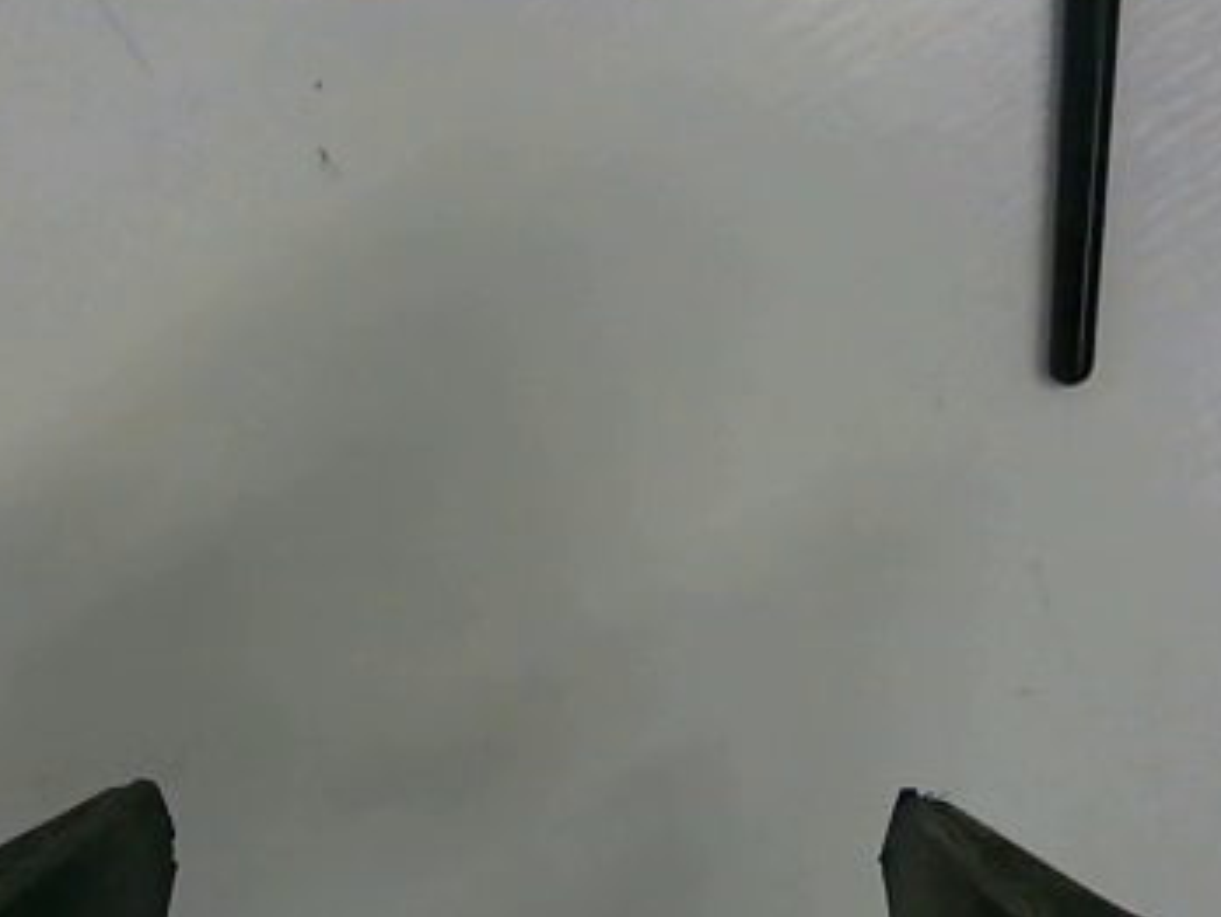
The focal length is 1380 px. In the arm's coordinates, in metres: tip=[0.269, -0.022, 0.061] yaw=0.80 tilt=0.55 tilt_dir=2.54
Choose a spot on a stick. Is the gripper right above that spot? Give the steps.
Stick: pixel (1082, 89)
Going straight down, the gripper lands at: (579, 651)
Gap right in the picture ≈ 0.063 m
Gap up in the picture ≈ 0.076 m
Picture right, in the arm's axes = (cos(yaw), sin(yaw)) = (cos(0.80), sin(0.80)) = (0.697, 0.717)
Picture up, in the arm's axes = (-sin(yaw), cos(yaw)) = (-0.717, 0.697)
Move = gap right * picture right + gap up * picture up = 0.063 * (0.697, 0.717) + 0.076 * (-0.717, 0.697) = (-0.011, 0.098) m
New position = tip + move = (0.269, -0.022) + (-0.011, 0.098) = (0.258, 0.076) m
Length of the move = sqrt((-0.011)^2 + 0.098^2) = 0.099 m
Lined up (within 0.02 m)? 0.099 >= 0.02, so no
